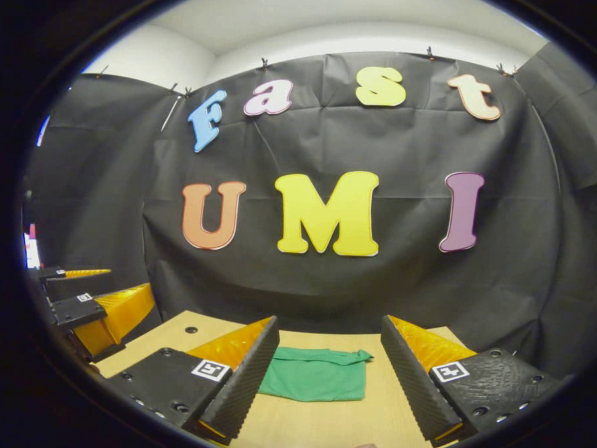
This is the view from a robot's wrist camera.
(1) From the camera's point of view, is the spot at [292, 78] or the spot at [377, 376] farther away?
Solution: The spot at [292, 78]
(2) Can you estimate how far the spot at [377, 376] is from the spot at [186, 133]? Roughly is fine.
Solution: 136 cm
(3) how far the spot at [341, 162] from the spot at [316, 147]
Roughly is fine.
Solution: 11 cm
